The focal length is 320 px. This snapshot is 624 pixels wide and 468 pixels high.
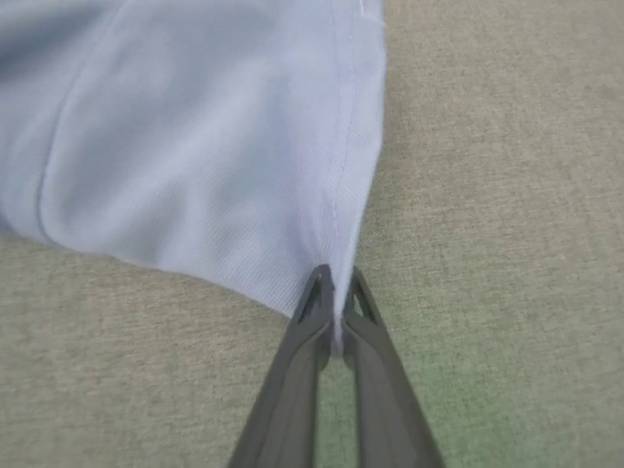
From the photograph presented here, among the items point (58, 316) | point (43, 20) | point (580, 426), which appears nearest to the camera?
point (580, 426)

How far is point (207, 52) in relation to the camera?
144 mm

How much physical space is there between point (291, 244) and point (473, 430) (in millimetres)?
88

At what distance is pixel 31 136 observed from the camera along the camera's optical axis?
131mm

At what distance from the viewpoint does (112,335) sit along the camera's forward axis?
0.112 meters

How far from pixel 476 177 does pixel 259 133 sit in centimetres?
8.9

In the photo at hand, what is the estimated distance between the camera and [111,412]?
0.342 feet

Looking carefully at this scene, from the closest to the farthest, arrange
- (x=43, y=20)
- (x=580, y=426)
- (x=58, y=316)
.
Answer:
(x=580, y=426) < (x=58, y=316) < (x=43, y=20)

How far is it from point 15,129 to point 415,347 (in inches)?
6.78

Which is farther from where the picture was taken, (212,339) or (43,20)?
(43,20)

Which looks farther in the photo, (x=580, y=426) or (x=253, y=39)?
(x=253, y=39)

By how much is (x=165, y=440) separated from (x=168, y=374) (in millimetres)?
20

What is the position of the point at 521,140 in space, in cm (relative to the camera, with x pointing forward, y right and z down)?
(13.2, 9.0, -4.0)

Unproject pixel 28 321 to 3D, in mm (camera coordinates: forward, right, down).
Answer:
(115, -99, 31)

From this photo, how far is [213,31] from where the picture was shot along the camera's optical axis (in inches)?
5.71

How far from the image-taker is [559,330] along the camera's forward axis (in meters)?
0.104

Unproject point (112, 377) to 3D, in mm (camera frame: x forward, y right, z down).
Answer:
(108, -67, 48)

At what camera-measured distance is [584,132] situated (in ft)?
0.437

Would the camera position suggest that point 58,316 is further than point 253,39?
No

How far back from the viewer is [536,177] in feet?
0.411

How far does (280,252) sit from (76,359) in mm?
78

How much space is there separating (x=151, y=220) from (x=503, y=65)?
0.169 meters

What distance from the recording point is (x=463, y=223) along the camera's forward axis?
119mm
